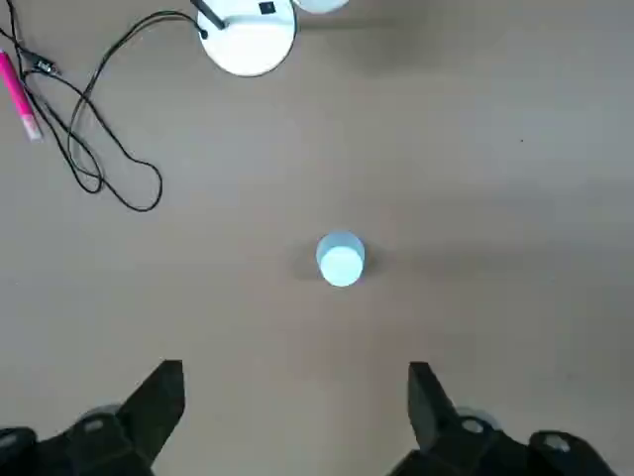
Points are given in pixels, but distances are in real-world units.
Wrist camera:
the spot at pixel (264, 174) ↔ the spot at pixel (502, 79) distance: 14.8 in
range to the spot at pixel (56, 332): 25.5 in
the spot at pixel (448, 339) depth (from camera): 24.7 in
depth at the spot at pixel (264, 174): 23.3 in
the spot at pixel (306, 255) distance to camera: 24.1 in
